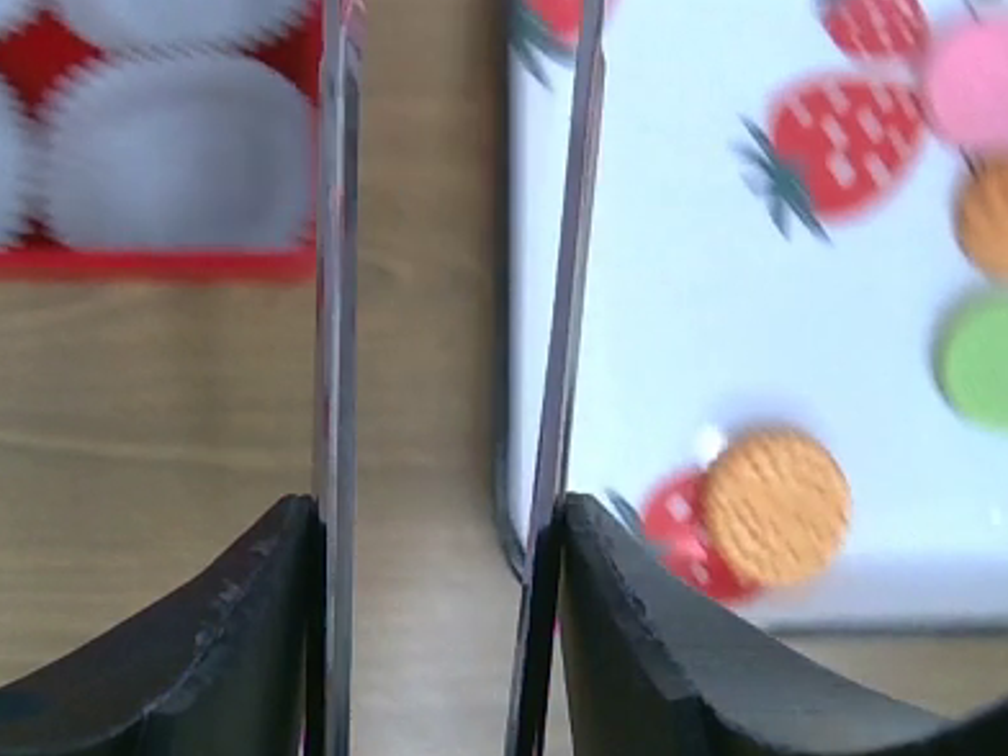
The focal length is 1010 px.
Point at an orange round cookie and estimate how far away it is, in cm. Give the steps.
Pixel: (775, 495)
Opposite edges: (776, 430), (776, 585)
Apparent size = 585 - 430 = 155 px
Real size ≈ 4.9 cm
Depth = focal length × real size / apparent size = 1010 × 4.9 / 155 = 31.9 cm
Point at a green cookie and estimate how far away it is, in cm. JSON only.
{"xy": [1001, 353], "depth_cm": 33.0}
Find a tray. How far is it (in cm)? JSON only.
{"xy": [723, 327], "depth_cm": 32.6}
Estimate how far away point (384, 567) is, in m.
0.32
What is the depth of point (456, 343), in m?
0.32
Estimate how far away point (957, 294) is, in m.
0.33
